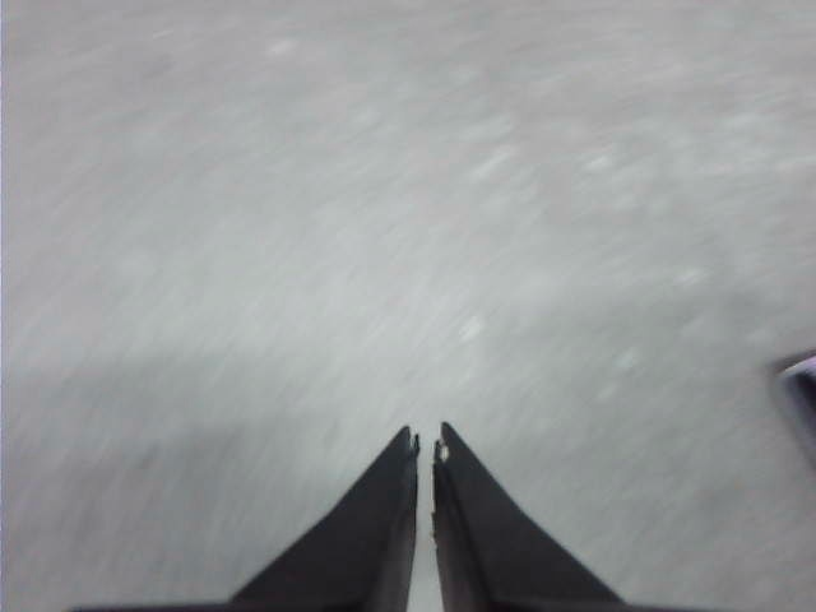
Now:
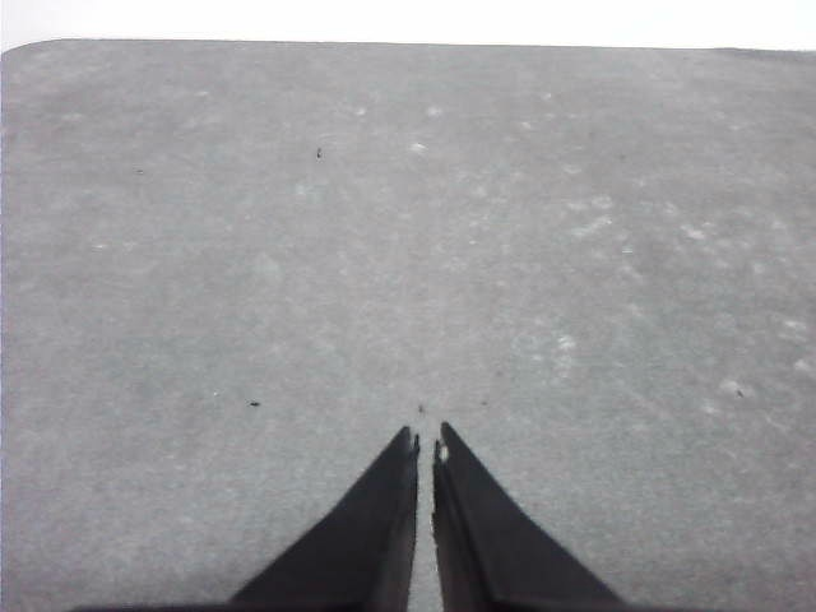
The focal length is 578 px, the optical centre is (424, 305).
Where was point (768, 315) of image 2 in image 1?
[663, 268]
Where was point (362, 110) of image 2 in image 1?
out of view
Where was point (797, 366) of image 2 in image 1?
[686, 330]
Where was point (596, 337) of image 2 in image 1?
[498, 319]
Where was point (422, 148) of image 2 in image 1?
[294, 50]
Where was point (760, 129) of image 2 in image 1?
out of view
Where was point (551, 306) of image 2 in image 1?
[453, 283]
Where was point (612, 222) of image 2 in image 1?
[514, 154]
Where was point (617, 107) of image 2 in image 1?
out of view
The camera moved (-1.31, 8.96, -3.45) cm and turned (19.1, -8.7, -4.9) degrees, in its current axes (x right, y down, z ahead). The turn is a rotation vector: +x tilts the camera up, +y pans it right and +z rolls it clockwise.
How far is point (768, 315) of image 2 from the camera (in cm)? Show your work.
Match in image 1: (663, 268)
Lens distortion: small
Without the rotation = (663, 268) rotated by (-19.1, 8.7, 4.9) degrees = (781, 498)
Shift in y = 498 - 315 = 183 px
Pixels from centre = 498 - 305 = 193 px
Depth = (focal length · move down - pixels from centre · move ahead) / shift = (578 · 8.96 - 193 · (-3.45)) / 183 = (5178.88 - (-665.85)) / 183 = 5844.73 / 183 = 31.9 cm
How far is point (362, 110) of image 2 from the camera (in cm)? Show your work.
Match in image 1: out of view, so can't triangulate
Depth by eye ≈ 51.9 cm
